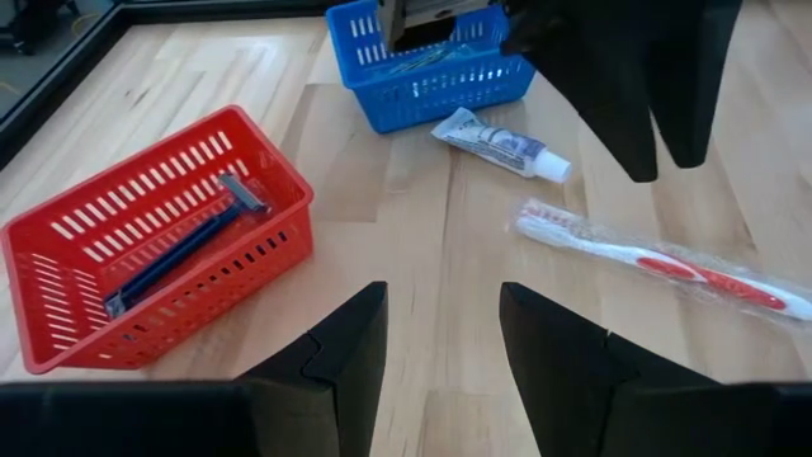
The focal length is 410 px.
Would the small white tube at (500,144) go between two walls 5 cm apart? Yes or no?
yes
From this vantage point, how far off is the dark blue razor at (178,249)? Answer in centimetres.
The camera is 26.9 cm from the dark blue razor at (178,249).
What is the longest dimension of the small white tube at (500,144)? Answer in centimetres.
Maybe 9.9 cm.
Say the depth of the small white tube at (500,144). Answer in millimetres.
Maybe 279 mm.
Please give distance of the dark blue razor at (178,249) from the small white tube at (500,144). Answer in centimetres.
22.6 cm or so.
